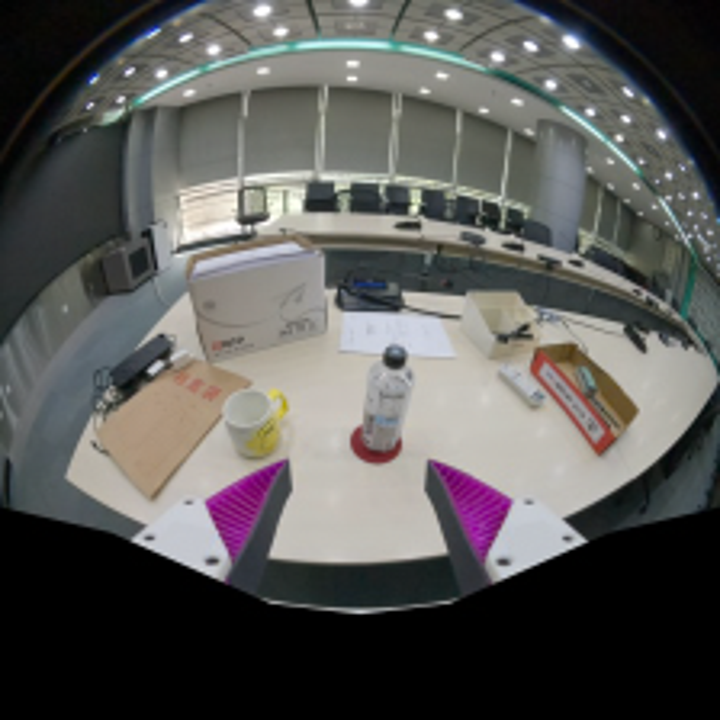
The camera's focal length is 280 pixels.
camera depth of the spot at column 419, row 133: 394.8 cm
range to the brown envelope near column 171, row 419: 46.1 cm
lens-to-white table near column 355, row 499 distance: 38.9 cm
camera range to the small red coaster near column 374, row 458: 45.0 cm
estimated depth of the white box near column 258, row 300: 58.7 cm
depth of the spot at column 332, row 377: 60.8 cm
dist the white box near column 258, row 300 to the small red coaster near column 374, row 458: 41.0 cm
